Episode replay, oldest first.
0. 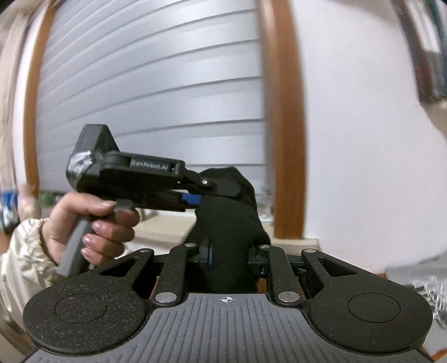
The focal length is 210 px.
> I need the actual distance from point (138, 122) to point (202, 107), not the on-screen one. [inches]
8.9 inches
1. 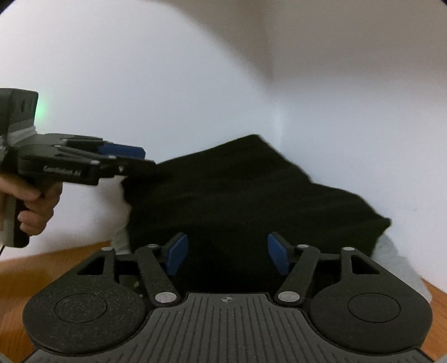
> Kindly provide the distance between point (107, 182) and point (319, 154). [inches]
12.1 inches
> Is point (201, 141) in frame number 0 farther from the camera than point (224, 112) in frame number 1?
yes
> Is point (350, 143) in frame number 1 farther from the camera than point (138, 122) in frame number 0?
no
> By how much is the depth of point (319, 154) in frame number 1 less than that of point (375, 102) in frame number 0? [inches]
4.1 inches
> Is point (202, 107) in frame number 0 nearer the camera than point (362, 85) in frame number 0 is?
no
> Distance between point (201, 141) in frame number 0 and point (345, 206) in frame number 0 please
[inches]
16.3 inches
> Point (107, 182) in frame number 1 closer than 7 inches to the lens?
no
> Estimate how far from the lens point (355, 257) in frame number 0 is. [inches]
17.6 inches
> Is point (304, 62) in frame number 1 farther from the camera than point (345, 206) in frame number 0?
no
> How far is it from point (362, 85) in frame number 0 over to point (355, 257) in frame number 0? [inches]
17.0 inches
